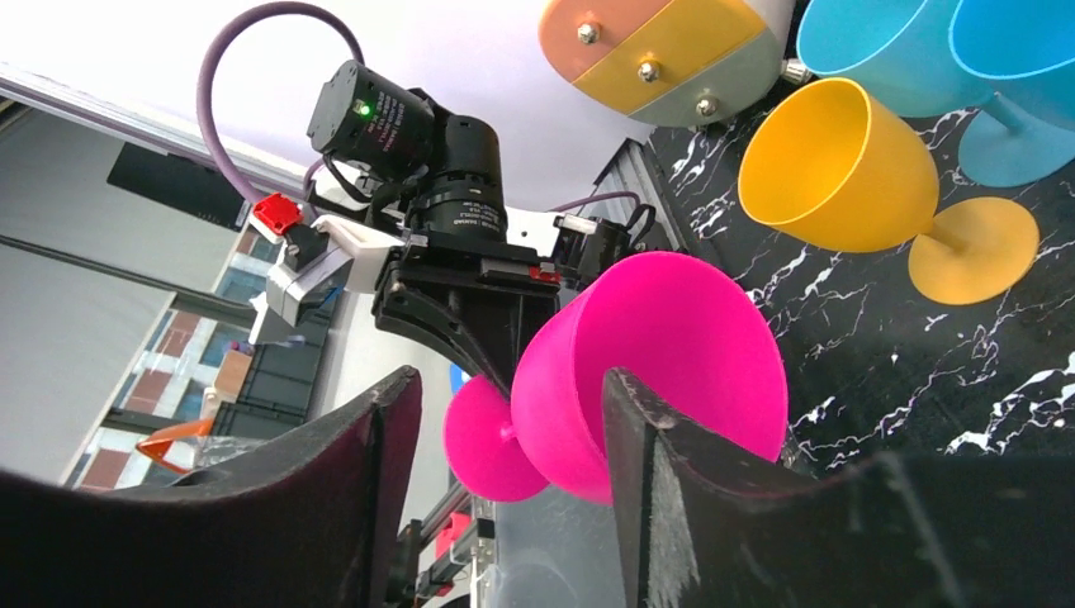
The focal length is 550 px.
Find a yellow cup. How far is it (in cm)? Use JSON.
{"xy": [808, 155], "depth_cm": 33.6}
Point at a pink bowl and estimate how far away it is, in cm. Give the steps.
Location: (666, 322)
Endpoints: (511, 408), (774, 339)
Size in the image = √((774 − 511)² + (408 − 339)²) = 272 px
Real size ≈ 10.0 cm
Distance = focal length × real size ÷ size in the image = 550 × 10.0 ÷ 272 = 20.2 cm
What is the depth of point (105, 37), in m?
0.662
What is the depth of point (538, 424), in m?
0.194
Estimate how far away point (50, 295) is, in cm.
273.2
